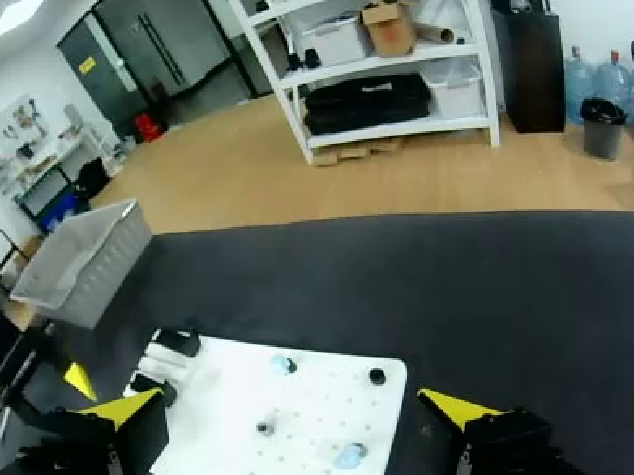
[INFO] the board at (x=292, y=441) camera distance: 23.5 centimeters
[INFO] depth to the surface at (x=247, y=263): 42.7 centimeters
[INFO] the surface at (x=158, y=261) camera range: 51.2 centimeters
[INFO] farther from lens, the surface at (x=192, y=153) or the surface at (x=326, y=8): the surface at (x=192, y=153)
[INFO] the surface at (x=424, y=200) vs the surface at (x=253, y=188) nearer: the surface at (x=424, y=200)
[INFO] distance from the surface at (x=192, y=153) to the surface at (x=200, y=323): 310.8 centimeters
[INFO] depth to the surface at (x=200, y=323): 37.5 centimeters
